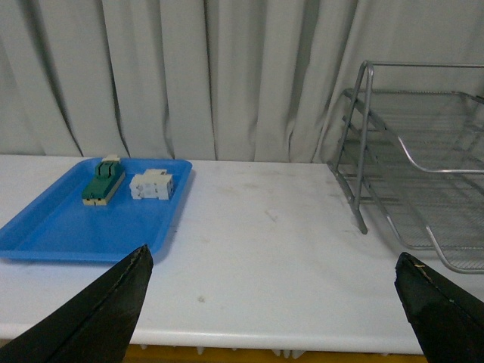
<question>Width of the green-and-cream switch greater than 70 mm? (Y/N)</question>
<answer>N</answer>
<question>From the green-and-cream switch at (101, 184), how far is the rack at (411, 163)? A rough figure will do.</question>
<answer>549 mm</answer>
